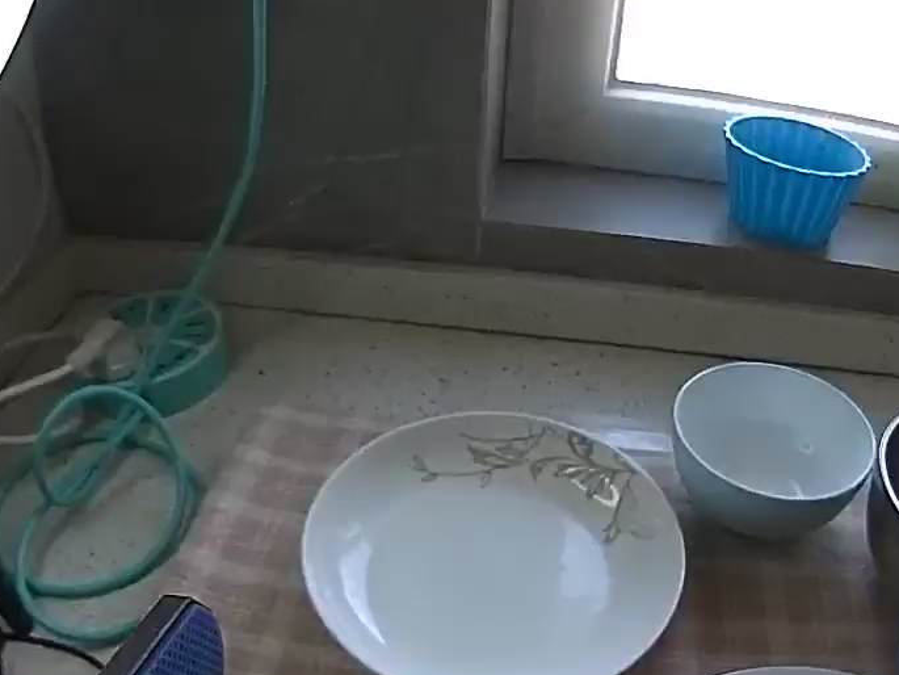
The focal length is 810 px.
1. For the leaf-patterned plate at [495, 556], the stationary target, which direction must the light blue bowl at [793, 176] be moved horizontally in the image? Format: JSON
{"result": "left"}
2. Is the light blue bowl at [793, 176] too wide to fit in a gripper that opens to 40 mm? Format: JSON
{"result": true}
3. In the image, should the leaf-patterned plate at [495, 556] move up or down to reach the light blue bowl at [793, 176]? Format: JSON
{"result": "up"}
